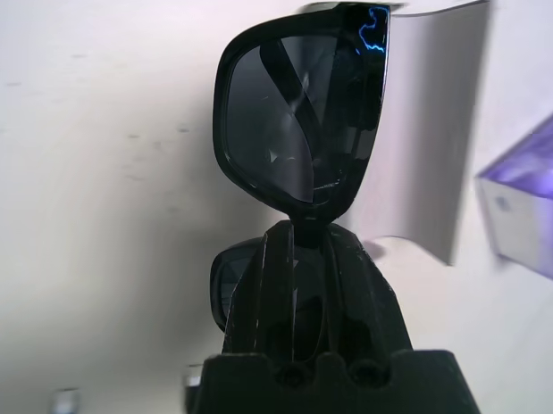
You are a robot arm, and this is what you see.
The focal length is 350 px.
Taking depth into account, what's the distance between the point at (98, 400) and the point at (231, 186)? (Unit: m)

Looks like 0.160 metres.

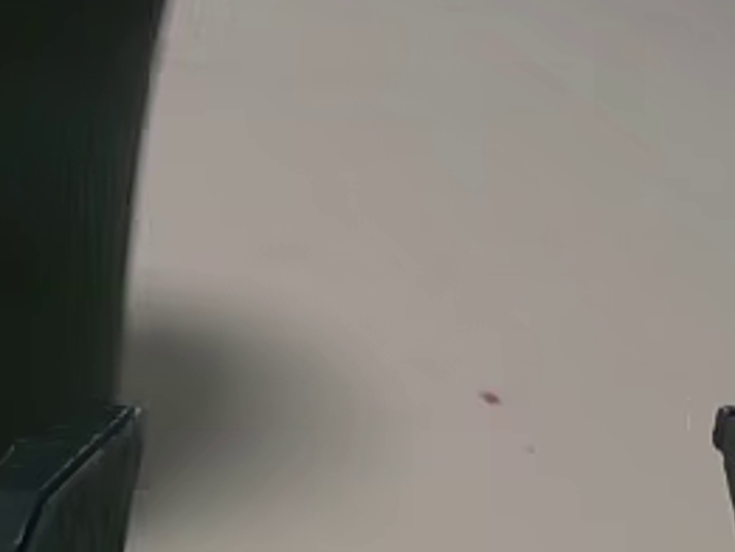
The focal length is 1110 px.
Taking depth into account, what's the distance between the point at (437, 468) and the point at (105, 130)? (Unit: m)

Looks like 0.121 metres.

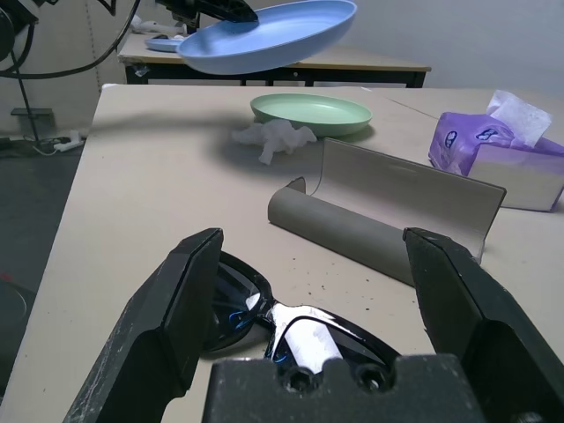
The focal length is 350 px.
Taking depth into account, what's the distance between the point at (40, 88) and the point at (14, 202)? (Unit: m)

Looks like 0.843 metres.

